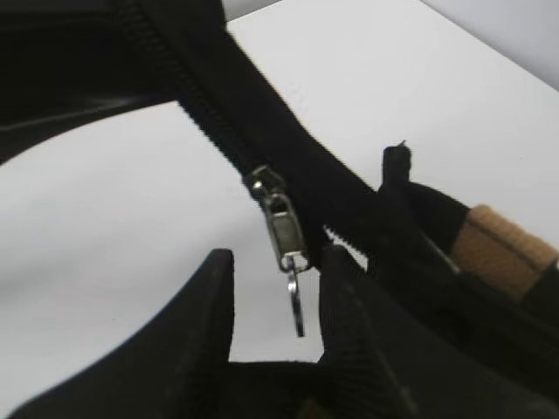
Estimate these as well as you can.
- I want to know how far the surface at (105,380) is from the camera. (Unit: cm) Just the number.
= 6.3
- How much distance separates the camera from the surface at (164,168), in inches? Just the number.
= 15.3
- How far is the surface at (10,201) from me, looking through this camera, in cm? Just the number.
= 40.0
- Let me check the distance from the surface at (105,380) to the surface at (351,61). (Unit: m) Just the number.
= 0.388
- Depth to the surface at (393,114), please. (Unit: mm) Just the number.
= 359
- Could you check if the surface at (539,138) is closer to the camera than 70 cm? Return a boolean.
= true
